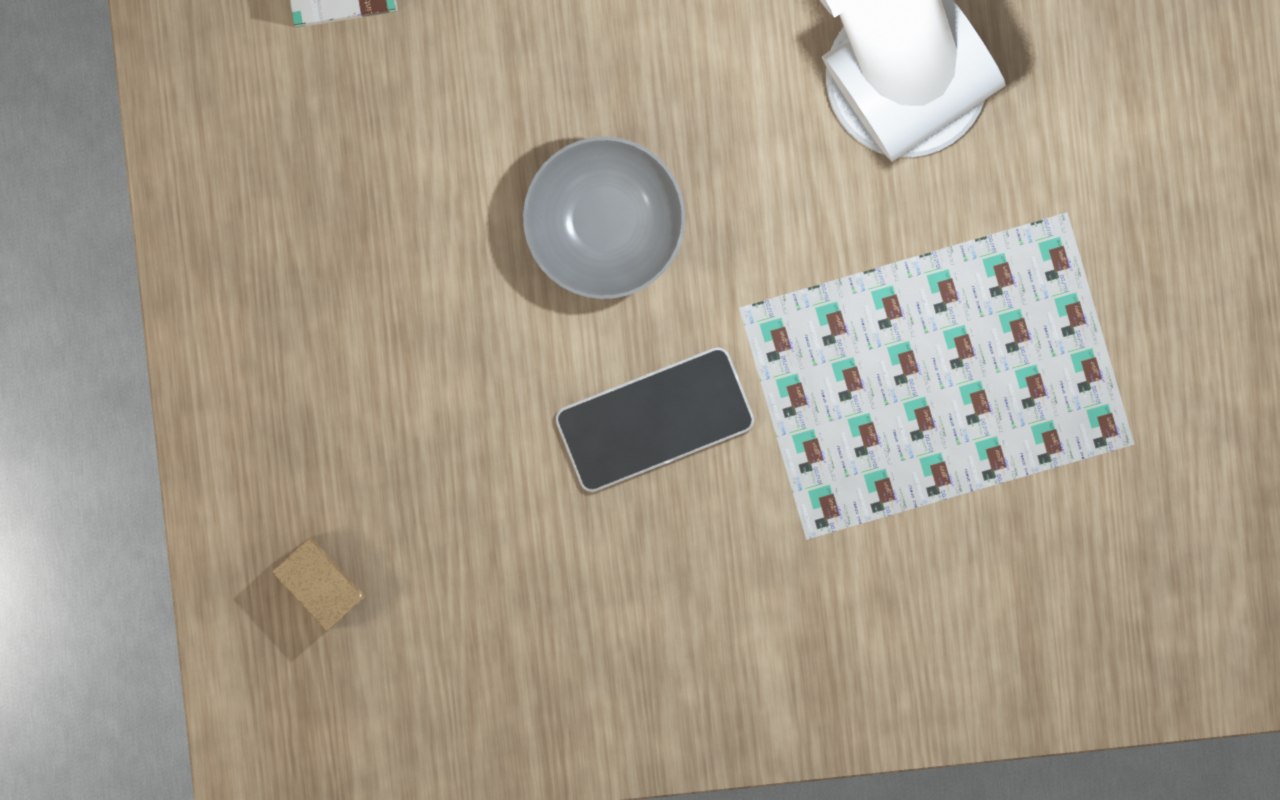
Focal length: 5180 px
Input: The sheet of paper at pixel (936, 376): how long?
A: 0.19 metres B: 0.30 metres C: 0.13 metres
Output: B
Input: The box at pixel (319, 584): how long?
A: 0.13 metres B: 0.07 metres
Output: B
Input: The phone at pixel (654, 419): how long?
A: 0.31 metres B: 0.16 metres
Output: B
Input: Set the gripper width for the bowl at pixel (604, 217): how wide is it?
A: 0.29 metres B: 0.14 metres C: 0.59 metres D: 0.07 metres
Output: B
